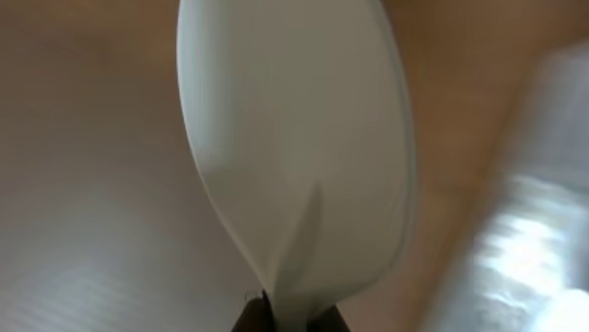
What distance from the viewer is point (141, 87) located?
0.273m

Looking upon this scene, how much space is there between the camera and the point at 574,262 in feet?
1.117

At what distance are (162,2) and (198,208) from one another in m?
0.120

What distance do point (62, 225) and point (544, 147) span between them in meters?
0.309

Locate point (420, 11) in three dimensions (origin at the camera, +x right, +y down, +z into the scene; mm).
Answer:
(80, -98, 307)

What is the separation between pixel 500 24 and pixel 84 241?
292mm

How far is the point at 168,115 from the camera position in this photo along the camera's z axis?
10.94 inches

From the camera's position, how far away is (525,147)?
328 millimetres

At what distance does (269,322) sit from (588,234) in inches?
12.98

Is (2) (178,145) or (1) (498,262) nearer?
(2) (178,145)

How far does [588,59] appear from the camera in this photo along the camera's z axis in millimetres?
336

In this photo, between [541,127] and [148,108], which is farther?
[541,127]

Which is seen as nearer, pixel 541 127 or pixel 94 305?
pixel 94 305

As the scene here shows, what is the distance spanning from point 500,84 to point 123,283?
0.268 metres

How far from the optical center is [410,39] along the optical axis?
306 mm

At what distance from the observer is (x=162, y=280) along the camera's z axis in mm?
283

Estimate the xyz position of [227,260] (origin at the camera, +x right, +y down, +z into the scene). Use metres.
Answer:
(-0.040, 0.057, 0.291)

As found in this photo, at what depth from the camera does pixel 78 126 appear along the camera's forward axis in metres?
0.268

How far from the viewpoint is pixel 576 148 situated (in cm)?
33.4

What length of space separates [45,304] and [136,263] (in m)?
0.054

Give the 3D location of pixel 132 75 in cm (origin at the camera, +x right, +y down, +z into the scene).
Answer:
(-9.2, -5.1, 27.2)
